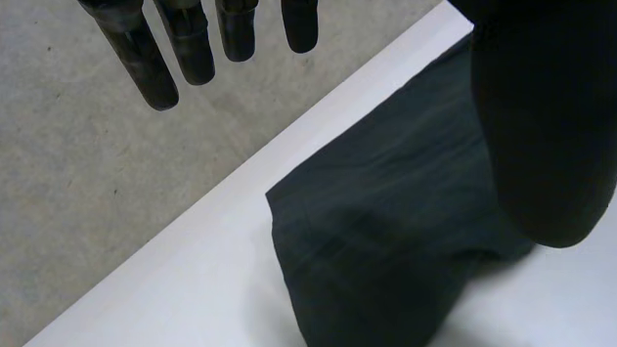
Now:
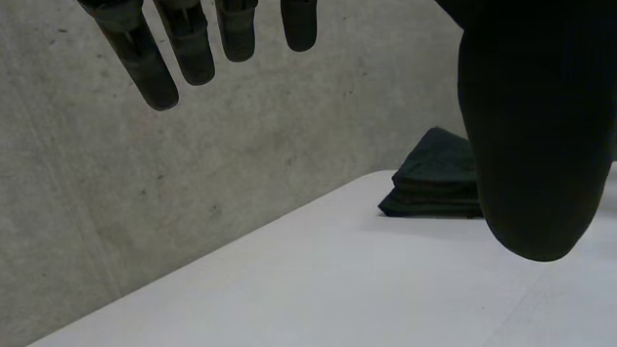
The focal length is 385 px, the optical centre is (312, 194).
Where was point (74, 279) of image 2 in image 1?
[207, 148]
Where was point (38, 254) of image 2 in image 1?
[173, 131]
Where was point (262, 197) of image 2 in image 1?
[350, 41]
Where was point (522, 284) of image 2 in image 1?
out of view
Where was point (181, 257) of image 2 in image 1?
[289, 114]
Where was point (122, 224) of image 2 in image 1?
[230, 92]
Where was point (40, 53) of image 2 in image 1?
out of view
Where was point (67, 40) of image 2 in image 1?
out of view
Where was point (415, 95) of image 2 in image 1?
out of view
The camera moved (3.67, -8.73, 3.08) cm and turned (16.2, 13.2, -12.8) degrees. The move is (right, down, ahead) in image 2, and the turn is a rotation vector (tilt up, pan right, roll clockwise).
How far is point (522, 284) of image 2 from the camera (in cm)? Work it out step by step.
In image 1: out of view, so can't triangulate
Depth ≈ 37.5 cm
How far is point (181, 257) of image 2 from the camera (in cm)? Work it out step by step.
In image 1: (289, 114)
Lens distortion: small
With the camera's turn undone = (289, 114) rotated by (-16.2, -13.2, 12.8) degrees = (205, 209)
Shift in y = 209 - 257 = -48 px
Pixels from centre = 209 - 194 = 15 px
Depth = (focal length · move down - pixels from centre · move ahead) / shift = (385 · (-8.73) - 15 · 3.08) / (-48) = (-3361.05 - 46.2) / (-48) = -3407.25 / (-48) = 71.0 cm
